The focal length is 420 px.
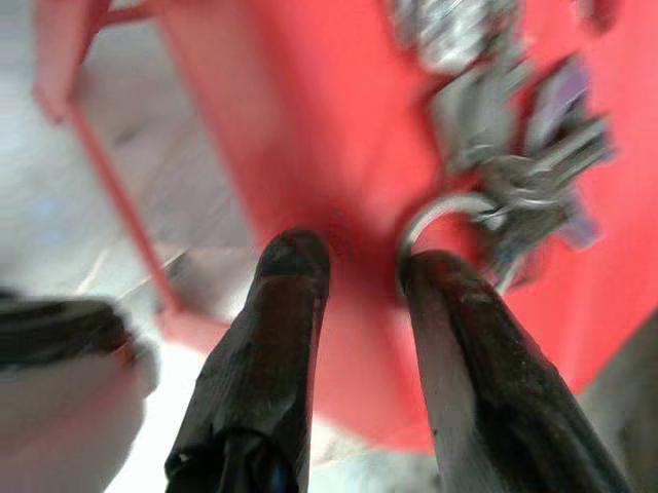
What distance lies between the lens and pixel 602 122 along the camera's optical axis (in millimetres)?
122

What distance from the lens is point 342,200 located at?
0.10 m

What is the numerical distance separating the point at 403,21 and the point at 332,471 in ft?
2.30

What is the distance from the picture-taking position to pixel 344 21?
0.09m

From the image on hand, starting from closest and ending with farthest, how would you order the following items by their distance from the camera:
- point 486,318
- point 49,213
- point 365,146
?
point 486,318 → point 365,146 → point 49,213

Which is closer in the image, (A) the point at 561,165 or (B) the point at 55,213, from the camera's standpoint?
(A) the point at 561,165

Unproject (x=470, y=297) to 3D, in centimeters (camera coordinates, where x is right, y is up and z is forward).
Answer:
(2.5, -1.0, 7.0)

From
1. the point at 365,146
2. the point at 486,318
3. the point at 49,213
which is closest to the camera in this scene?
the point at 486,318

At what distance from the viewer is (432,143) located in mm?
107

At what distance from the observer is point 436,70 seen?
0.10 metres

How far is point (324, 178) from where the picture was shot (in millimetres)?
100

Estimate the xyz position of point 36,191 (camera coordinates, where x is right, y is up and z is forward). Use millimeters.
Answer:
(-308, 48, 440)

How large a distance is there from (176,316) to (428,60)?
1.461 ft

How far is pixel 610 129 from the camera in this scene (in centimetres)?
13.0

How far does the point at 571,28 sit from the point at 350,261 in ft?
0.33

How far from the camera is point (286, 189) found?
0.11 metres

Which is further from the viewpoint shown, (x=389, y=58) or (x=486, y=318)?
(x=389, y=58)

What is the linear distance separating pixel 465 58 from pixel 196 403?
0.328 ft

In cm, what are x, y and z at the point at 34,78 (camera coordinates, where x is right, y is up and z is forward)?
(-30.2, 16.5, 43.0)

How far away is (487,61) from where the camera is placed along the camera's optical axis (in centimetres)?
10.7

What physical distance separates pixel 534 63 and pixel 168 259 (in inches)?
18.19

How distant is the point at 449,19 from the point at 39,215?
48.1cm

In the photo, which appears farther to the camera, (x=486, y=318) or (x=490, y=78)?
(x=490, y=78)
